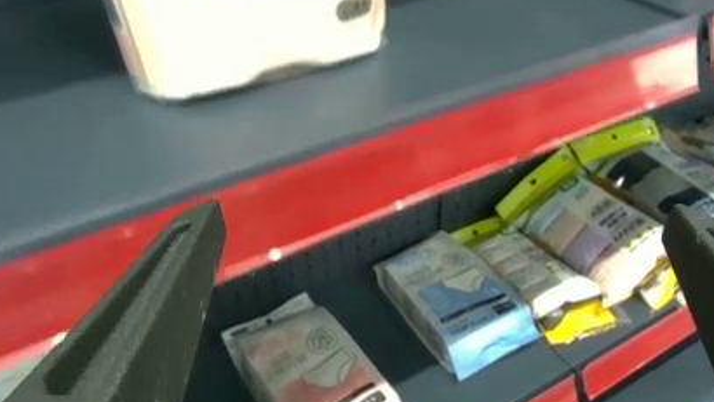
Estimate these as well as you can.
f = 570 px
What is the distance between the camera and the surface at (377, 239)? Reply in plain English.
Roughly 31.8 inches.
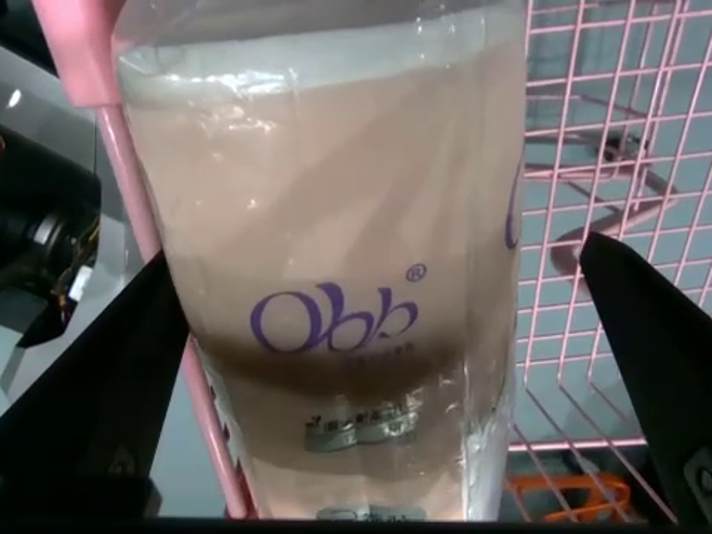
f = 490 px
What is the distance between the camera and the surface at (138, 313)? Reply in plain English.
Roughly 3.8 inches.
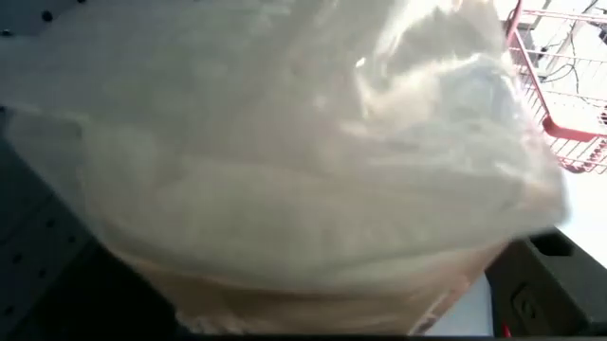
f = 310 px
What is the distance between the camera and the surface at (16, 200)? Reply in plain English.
Roughly 7.5 inches.
